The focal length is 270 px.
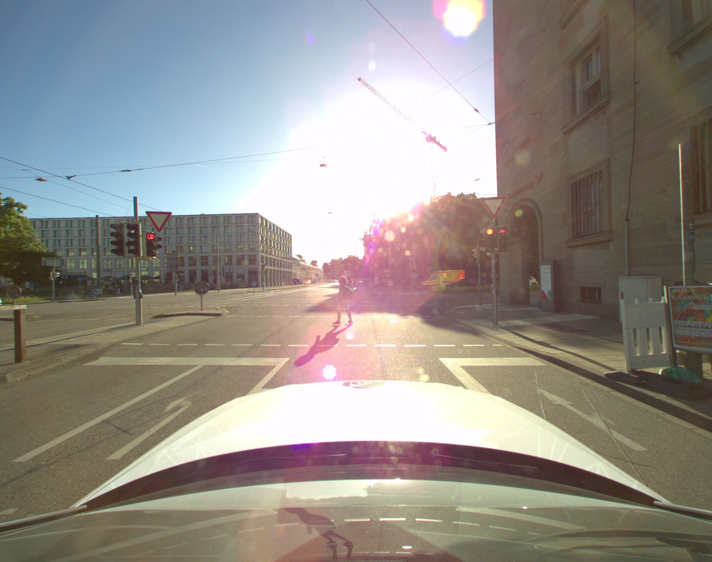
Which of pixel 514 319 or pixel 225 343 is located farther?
pixel 514 319

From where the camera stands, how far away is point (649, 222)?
6.89 meters

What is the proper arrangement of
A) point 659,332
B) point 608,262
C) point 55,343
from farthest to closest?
1. point 608,262
2. point 55,343
3. point 659,332

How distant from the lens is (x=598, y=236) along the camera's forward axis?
832 cm

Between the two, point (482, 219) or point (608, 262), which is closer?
point (608, 262)

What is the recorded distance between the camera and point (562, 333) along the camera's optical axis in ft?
22.2

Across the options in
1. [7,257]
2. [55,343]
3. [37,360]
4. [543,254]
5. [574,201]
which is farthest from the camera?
[7,257]

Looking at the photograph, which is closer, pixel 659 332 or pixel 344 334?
pixel 659 332

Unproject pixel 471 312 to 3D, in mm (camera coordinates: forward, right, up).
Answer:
(11644, 4842, -1443)

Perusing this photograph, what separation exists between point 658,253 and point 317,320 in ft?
33.7

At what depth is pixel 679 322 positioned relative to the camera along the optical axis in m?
3.70

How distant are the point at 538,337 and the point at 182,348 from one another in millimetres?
8644

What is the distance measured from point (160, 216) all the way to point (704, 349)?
13276 millimetres

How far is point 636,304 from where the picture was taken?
12.6 ft

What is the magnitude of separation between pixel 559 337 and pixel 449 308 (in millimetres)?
7990

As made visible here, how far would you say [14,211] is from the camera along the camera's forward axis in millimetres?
40926

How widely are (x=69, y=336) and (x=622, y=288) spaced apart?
1585 cm

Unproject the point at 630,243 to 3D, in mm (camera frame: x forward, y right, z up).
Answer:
(7405, 7497, 976)

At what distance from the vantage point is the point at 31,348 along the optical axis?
622cm

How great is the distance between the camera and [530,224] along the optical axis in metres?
13.8

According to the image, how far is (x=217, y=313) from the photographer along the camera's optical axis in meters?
11.7

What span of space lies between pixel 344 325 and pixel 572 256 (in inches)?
334

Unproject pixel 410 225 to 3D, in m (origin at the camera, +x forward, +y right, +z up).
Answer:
(44.06, 8.26, 8.74)
